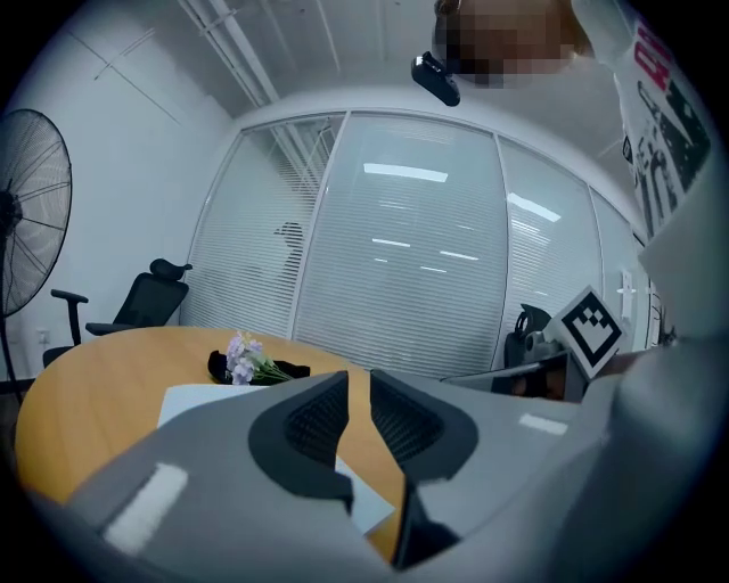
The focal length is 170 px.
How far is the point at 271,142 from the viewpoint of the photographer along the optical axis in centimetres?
104.2

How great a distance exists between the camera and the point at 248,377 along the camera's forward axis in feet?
1.111

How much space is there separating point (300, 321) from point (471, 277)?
0.928 metres

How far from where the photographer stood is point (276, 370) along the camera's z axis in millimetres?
423

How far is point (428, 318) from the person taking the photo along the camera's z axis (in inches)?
31.61

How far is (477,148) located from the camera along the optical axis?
823 mm

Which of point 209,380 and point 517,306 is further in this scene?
point 517,306

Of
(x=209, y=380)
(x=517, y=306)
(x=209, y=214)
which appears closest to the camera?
(x=209, y=380)

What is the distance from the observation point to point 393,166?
2.906 ft

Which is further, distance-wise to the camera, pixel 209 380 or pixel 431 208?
pixel 431 208

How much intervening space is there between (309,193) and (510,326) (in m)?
1.369

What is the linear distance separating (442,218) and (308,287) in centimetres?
81.2

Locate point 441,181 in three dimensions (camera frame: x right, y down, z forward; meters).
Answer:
(0.473, -0.617, 0.842)

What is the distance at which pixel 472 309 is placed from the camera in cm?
77.5

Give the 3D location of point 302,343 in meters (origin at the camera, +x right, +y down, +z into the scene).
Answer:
(-0.300, 0.291, 0.857)

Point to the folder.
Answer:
(193, 399)

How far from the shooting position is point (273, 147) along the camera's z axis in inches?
40.57

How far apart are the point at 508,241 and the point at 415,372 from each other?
0.880 m
